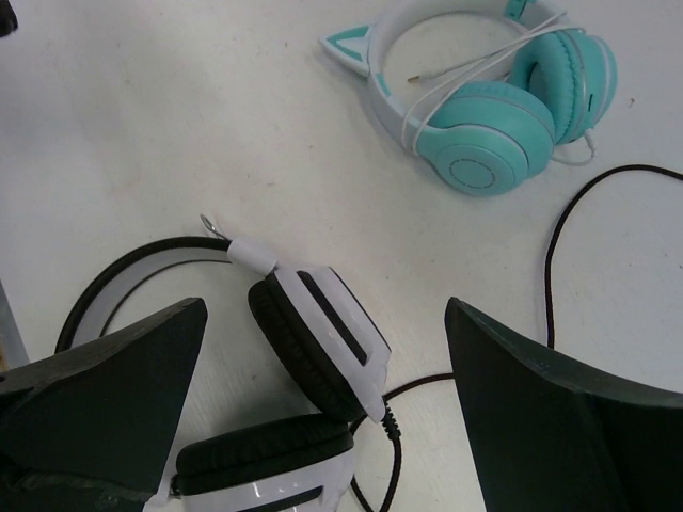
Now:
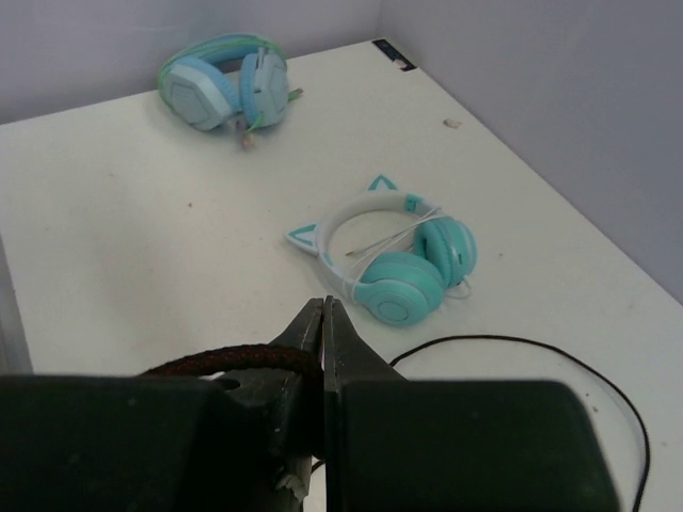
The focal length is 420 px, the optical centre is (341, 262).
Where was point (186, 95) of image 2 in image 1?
out of view
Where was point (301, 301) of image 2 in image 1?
[339, 145]
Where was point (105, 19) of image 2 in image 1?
out of view
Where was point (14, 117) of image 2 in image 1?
out of view
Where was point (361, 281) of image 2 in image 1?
[431, 123]
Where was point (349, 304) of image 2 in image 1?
[406, 156]
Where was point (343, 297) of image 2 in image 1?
[399, 145]
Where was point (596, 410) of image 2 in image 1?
out of view
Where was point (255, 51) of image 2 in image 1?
out of view
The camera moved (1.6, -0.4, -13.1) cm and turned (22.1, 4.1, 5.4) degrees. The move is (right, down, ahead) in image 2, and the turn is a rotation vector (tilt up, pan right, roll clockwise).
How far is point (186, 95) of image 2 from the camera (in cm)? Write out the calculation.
Same point in image 1: out of view, so can't triangulate
Estimated depth: about 55.1 cm
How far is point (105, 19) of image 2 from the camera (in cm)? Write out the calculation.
Same point in image 1: out of view, so can't triangulate
Estimated depth: about 57.7 cm
